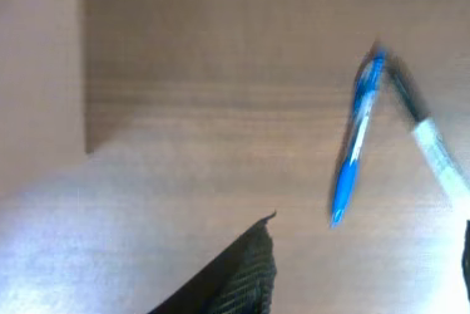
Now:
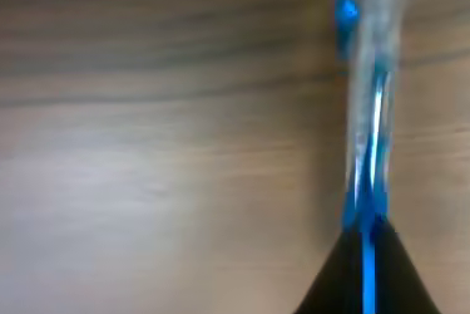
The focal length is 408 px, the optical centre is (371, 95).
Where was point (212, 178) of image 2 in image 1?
[270, 156]
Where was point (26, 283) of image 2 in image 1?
[151, 211]
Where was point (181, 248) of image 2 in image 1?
[243, 192]
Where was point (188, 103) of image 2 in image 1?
[272, 123]
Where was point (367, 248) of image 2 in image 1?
on the gripper
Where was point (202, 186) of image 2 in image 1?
[264, 160]
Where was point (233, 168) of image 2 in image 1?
[280, 152]
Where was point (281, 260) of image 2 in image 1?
[287, 201]
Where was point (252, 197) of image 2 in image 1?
[284, 167]
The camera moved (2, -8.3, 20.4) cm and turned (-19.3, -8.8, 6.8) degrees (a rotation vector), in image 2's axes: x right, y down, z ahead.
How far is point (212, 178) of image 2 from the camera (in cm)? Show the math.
Same point in image 1: (270, 156)
Lens distortion: small
Corrected for the turn = (270, 156) rotated by (19.3, 8.8, -6.8) degrees = (334, 25)
Parallax in y = 25 - 178 = -153 px
Pixels from centre = 25 - 95 = -70 px
Depth = (focal length * move down - pixels from centre * move ahead) / parallax = (408 * (-8.3) - (-70) * 20.4) / (-153) = (-3386.4 - (-1428)) / (-153) = -1958.4 / (-153) = 12.8 cm
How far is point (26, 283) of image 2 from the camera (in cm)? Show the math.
Same point in image 1: (151, 211)
Lens distortion: small
Corrected for the turn = (151, 211) rotated by (19.3, 8.8, -6.8) degrees = (240, 87)
Parallax in x = 240 - 26 = 214 px
Pixels from centre = 240 - 371 = -131 px
Depth = (focal length * move right - pixels from centre * move ahead) / parallax = (408 * 2 - (-131) * 20.4) / 214 = (816 - (-2672.4)) / 214 = 3488.4 / 214 = 16.3 cm
